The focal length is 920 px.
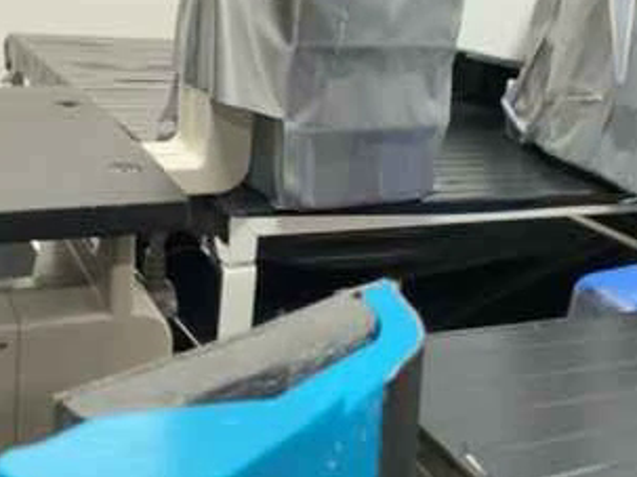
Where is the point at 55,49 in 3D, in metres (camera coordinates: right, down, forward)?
(-0.214, -0.155, 0.735)

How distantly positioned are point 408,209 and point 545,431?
0.185m

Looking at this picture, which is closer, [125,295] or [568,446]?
[568,446]

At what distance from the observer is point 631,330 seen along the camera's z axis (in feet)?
1.040

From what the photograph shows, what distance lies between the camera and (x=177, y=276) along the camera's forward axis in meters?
0.452

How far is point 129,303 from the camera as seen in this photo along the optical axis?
14.00 inches

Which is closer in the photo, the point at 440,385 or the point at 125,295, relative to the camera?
the point at 440,385

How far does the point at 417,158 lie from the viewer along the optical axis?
413mm

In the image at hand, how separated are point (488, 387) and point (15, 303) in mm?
187

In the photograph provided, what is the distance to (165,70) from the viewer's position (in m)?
0.686

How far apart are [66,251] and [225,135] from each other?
0.087 metres

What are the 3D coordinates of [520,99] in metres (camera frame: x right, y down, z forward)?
(0.126, -0.087, 0.577)

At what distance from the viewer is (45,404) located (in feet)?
1.160

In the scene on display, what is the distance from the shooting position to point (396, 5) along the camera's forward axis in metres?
0.383

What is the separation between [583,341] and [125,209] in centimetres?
15.7

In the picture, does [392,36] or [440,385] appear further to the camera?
[392,36]

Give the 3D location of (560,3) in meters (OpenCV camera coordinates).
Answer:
(0.142, -0.139, 0.540)

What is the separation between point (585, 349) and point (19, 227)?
0.185 metres

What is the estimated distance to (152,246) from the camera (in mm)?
413

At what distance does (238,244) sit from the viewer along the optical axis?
39.3 cm

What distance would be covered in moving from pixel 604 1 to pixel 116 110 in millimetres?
282
